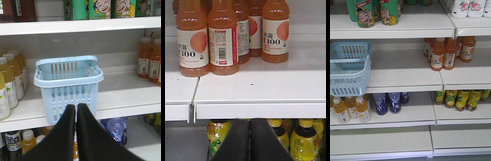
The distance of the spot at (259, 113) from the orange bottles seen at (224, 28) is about 18.6 centimeters.
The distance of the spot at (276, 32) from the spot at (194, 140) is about 44.7 centimeters.
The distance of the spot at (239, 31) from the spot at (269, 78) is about 12.4 centimeters.
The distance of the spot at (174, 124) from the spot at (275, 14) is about 52.0 centimeters.
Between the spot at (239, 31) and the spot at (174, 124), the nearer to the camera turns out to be the spot at (239, 31).
